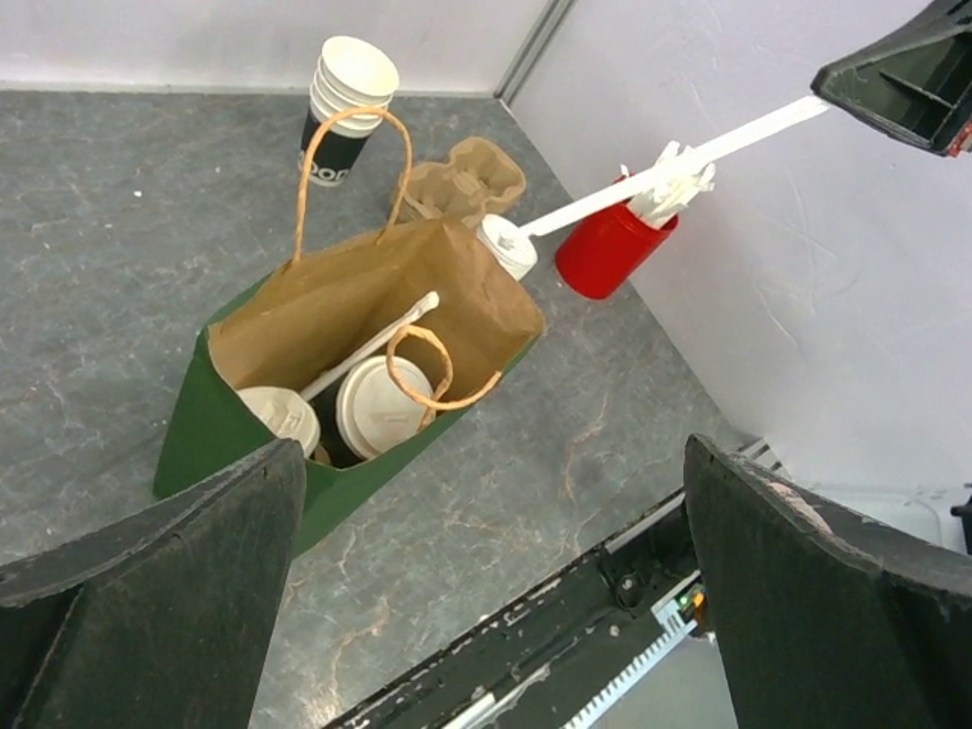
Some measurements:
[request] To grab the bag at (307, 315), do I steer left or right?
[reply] left
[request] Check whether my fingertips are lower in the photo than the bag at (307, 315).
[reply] yes
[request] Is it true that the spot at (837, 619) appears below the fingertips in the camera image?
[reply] yes
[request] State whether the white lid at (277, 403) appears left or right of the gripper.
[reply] left
